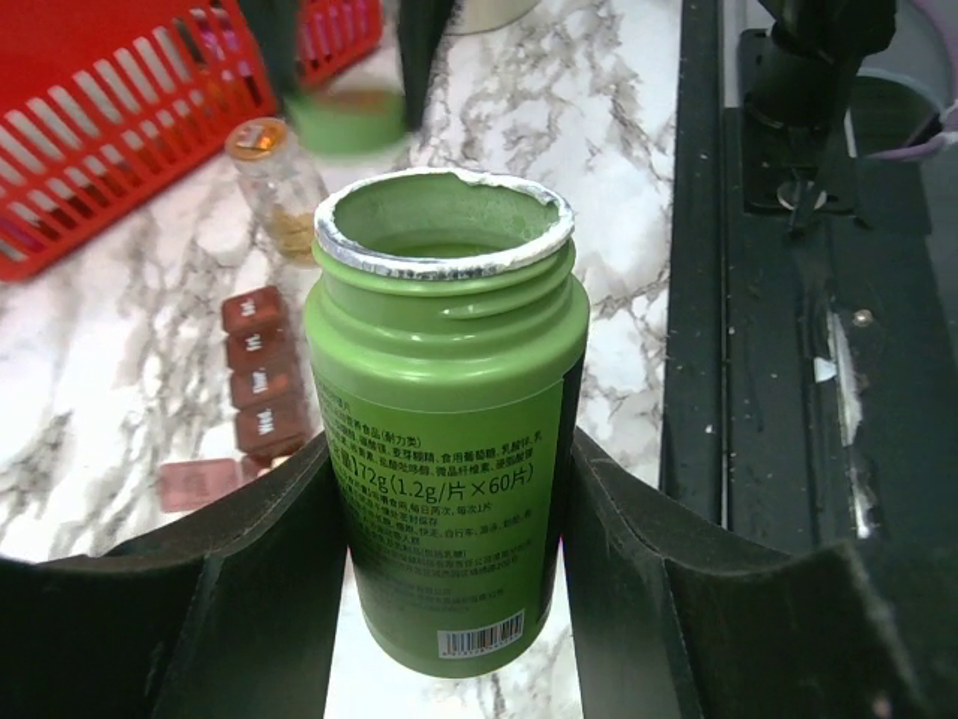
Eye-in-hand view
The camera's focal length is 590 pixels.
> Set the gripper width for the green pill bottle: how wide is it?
4 cm.
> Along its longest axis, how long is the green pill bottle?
10 cm.
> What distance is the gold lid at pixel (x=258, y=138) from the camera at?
35 cm.
